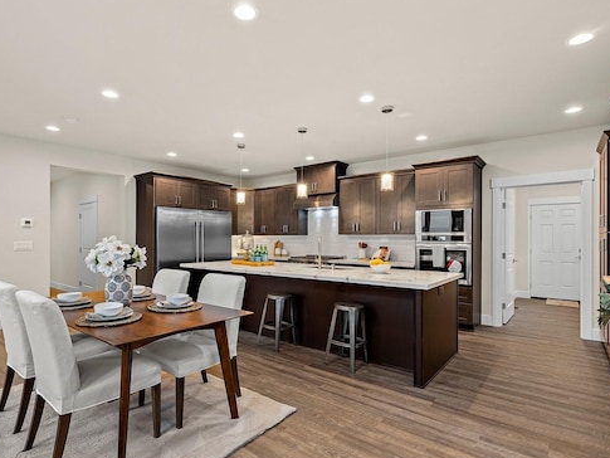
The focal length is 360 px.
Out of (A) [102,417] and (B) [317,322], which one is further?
(B) [317,322]

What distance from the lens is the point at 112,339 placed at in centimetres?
181

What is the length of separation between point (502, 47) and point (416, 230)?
303cm

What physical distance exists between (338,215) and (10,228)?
16.2 ft

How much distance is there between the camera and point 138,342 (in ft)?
5.99

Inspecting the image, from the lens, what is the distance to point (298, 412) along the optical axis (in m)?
2.53

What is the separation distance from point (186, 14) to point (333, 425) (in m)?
2.81

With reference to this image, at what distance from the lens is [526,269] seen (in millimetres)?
7809

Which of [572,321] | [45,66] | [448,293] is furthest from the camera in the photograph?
[572,321]

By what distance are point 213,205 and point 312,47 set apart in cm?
445

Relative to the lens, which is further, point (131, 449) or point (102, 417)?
point (102, 417)

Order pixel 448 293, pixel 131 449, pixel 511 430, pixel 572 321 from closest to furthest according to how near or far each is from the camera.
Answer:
pixel 131 449 → pixel 511 430 → pixel 448 293 → pixel 572 321

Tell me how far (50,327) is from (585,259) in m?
5.65

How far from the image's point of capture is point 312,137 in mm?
5013

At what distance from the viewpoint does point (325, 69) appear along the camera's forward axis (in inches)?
118

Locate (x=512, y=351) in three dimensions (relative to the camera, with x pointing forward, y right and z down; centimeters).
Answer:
(407, 229, 137)

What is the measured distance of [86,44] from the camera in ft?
8.29

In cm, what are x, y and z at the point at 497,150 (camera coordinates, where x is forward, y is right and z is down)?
(527, 271, -110)

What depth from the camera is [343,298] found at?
373 cm

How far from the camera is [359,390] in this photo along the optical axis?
2923 millimetres

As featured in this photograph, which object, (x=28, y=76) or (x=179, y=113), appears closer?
(x=28, y=76)

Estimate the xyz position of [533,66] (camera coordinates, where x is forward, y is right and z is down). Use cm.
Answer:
(302, 182, -130)

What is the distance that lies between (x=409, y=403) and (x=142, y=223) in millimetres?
4947
